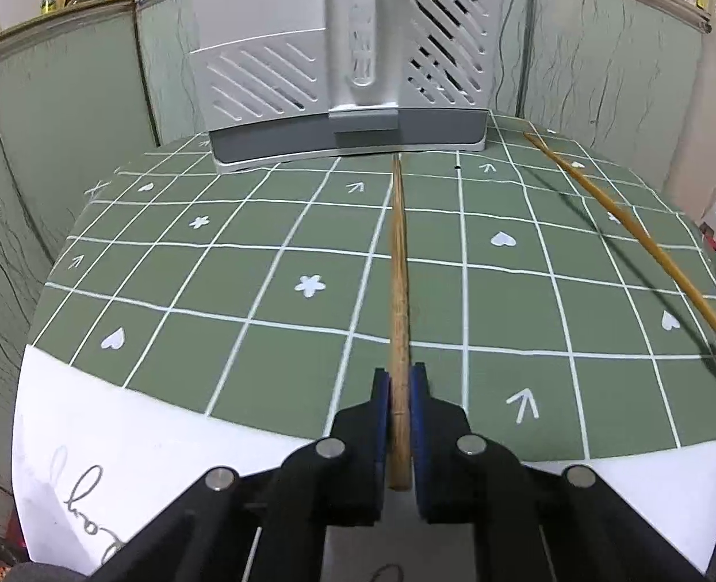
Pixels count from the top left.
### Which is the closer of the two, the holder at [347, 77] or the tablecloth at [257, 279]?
the tablecloth

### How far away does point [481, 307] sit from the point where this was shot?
roughly 153 mm

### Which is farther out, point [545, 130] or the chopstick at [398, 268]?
point [545, 130]

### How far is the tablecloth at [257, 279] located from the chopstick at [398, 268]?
roughly 71 mm

